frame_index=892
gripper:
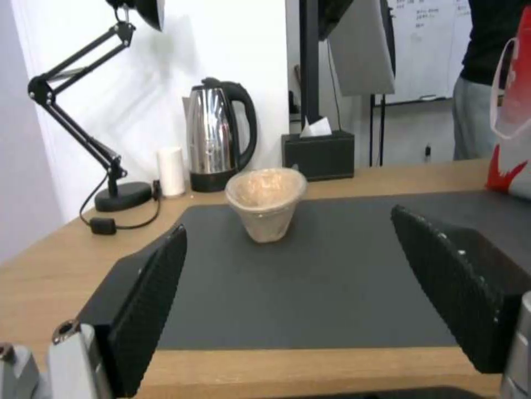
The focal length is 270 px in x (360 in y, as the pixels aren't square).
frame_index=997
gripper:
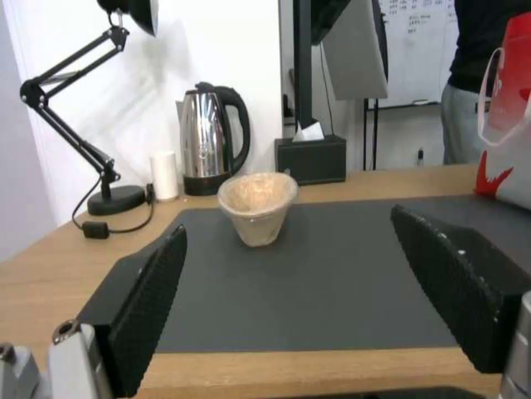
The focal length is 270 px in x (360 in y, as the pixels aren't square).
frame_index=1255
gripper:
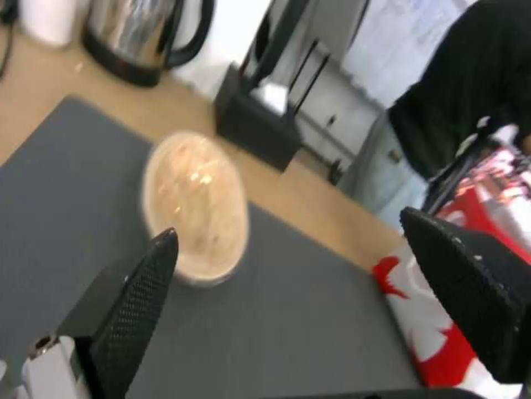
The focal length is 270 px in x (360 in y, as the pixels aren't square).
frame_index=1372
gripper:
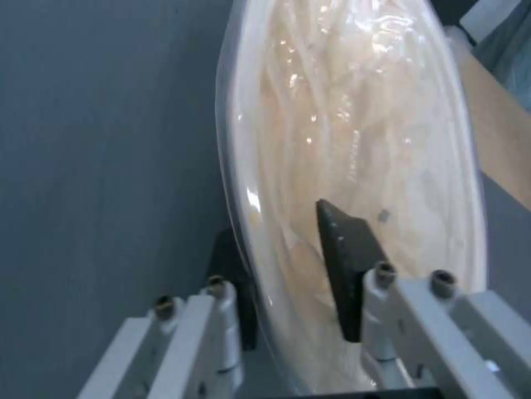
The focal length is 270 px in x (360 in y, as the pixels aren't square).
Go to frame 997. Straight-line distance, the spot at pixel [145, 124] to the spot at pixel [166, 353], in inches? Best guess: 29.1 inches.
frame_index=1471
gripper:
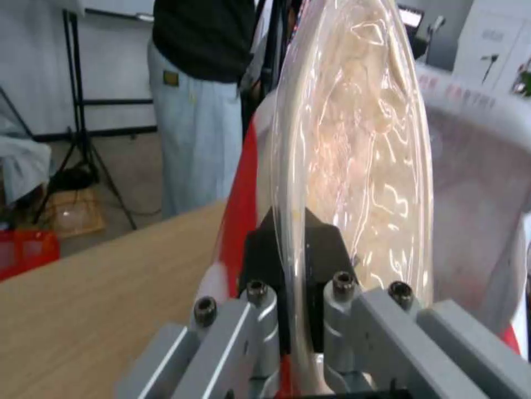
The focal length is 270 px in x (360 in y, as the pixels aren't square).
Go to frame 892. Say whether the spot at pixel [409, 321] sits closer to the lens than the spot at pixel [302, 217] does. yep
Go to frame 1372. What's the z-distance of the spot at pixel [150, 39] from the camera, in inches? Around 6.1 inches.
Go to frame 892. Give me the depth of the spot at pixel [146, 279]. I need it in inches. It's about 3.7 inches away.
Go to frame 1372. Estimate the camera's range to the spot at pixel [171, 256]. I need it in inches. Close to 4.9 inches.
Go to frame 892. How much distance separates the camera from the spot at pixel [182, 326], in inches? Depth: 11.7 inches.
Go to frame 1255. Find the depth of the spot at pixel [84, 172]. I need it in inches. Roughly 13.8 inches.
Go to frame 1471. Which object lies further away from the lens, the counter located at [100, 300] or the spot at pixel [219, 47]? Probably the spot at pixel [219, 47].
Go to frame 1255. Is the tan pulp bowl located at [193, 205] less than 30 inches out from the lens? yep
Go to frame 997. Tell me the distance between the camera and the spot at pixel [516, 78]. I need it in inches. Approximately 18.6 inches.
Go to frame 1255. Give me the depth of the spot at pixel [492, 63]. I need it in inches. Its depth is about 38.6 inches.
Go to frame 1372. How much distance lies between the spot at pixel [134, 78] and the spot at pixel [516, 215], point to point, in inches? Straight line: 18.4 inches.
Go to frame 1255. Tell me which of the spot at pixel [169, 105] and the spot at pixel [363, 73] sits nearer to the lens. The spot at pixel [169, 105] is nearer the lens.
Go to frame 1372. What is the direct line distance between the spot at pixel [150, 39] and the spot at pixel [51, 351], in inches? Just about 5.0 inches.
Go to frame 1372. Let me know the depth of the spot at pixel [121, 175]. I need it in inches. That's 4.9 inches.
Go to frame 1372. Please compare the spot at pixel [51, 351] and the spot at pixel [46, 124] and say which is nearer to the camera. The spot at pixel [51, 351] is closer.
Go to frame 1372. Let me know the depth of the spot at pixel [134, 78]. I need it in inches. Estimated at 5.6 inches.
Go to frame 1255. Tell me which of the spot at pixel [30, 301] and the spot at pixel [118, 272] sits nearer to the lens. Going with the spot at pixel [118, 272].
